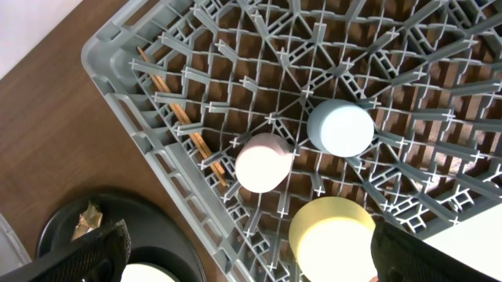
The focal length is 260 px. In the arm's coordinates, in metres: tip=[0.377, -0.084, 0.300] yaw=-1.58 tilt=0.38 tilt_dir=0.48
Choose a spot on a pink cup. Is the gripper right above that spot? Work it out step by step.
Pink cup: at (263, 163)
Where the gripper would land: (283, 152)
Gap right in the picture ≈ -0.022 m
Gap up in the picture ≈ -0.011 m
Picture right, in the arm's axes = (cos(yaw), sin(yaw)) = (cos(-1.58), sin(-1.58)) = (-0.009, -1.000)
Picture up, in the arm's axes = (-sin(yaw), cos(yaw)) = (1.000, -0.009)
Move = gap right × picture right + gap up × picture up = -0.022 × (-0.009, -1.000) + (-0.011) × (1.000, -0.009) = (-0.011, 0.022) m
Target = tip + move = (0.377, -0.084) + (-0.011, 0.022) = (0.366, -0.062) m
Distance to move = √((-0.011)² + 0.022²) = 0.025 m
Lined up (within 0.02 m)? 0.025 ≥ 0.02, so no
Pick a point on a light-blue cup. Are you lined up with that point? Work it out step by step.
Light-blue cup: at (340, 128)
Where the gripper would land: (283, 152)
Gap right in the picture ≈ 0.062 m
Gap up in the picture ≈ 0.032 m
Picture right, in the arm's axes = (cos(yaw), sin(yaw)) = (cos(-1.58), sin(-1.58)) = (-0.009, -1.000)
Picture up, in the arm's axes = (-sin(yaw), cos(yaw)) = (1.000, -0.009)
Move = gap right × picture right + gap up × picture up = 0.062 × (-0.009, -1.000) + 0.032 × (1.000, -0.009) = (0.031, -0.062) m
Target = tip + move = (0.377, -0.084) + (0.031, -0.062) = (0.408, -0.146) m
Distance to move = √(0.031² + (-0.062)²) = 0.069 m
Lined up (within 0.02 m)? 0.069 ≥ 0.02, so no
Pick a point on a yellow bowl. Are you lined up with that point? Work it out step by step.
Yellow bowl: at (329, 240)
Where the gripper would land: (283, 152)
Gap right in the picture ≈ 0.058 m
Gap up in the picture ≈ -0.105 m
Picture right, in the arm's axes = (cos(yaw), sin(yaw)) = (cos(-1.58), sin(-1.58)) = (-0.009, -1.000)
Picture up, in the arm's axes = (-sin(yaw), cos(yaw)) = (1.000, -0.009)
Move = gap right × picture right + gap up × picture up = 0.058 × (-0.009, -1.000) + (-0.105) × (1.000, -0.009) = (-0.106, -0.057) m
Target = tip + move = (0.377, -0.084) + (-0.106, -0.057) = (0.271, -0.141) m
Distance to move = √((-0.106)² + (-0.057)²) = 0.120 m
Lined up (within 0.02 m)? 0.120 ≥ 0.02, so no
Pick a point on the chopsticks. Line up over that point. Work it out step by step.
Chopsticks: at (184, 117)
Where the gripper would land: (283, 152)
Gap right in the picture ≈ -0.160 m
Gap up in the picture ≈ 0.042 m
Picture right, in the arm's axes = (cos(yaw), sin(yaw)) = (cos(-1.58), sin(-1.58)) = (-0.009, -1.000)
Picture up, in the arm's axes = (-sin(yaw), cos(yaw)) = (1.000, -0.009)
Move = gap right × picture right + gap up × picture up = -0.160 × (-0.009, -1.000) + 0.042 × (1.000, -0.009) = (0.043, 0.160) m
Target = tip + move = (0.377, -0.084) + (0.043, 0.160) = (0.420, 0.076) m
Distance to move = √(0.043² + 0.160²) = 0.166 m
Lined up already (within 0.02 m)? 0.166 ≥ 0.02, so no
